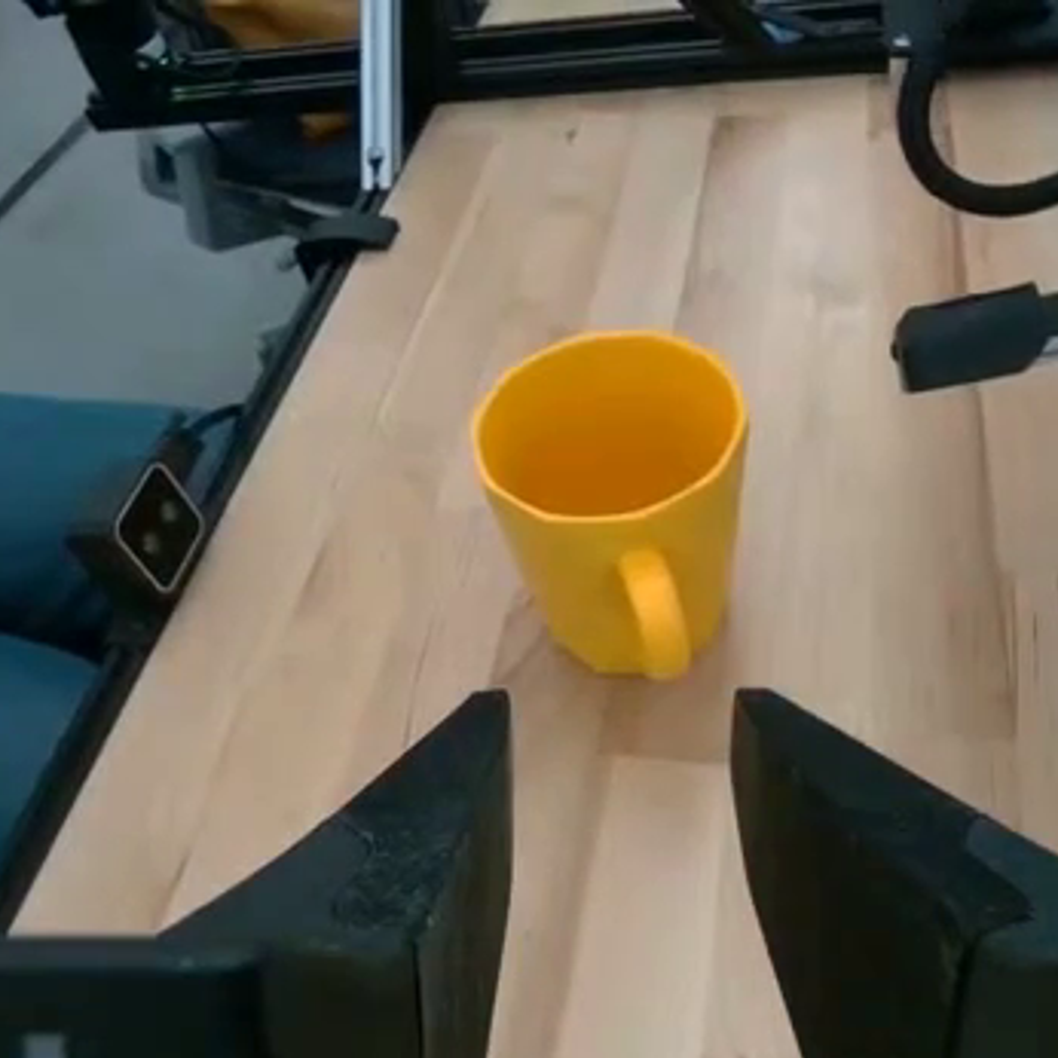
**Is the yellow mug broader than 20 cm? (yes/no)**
No.

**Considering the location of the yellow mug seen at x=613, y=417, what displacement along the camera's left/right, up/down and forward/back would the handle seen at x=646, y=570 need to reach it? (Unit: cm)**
0.5 cm left, 5.5 cm up and 6.4 cm forward.

